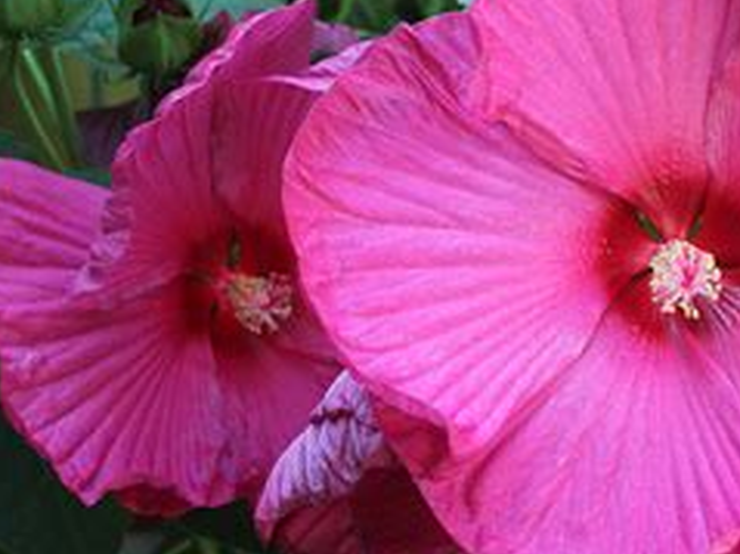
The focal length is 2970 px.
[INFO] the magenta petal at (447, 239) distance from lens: 74.4 cm
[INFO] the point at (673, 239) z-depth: 79.9 cm
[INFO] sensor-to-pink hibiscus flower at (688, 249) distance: 79.2 cm
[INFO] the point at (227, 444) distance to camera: 83.6 cm
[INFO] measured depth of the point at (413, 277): 73.7 cm
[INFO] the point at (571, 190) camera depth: 77.1 cm
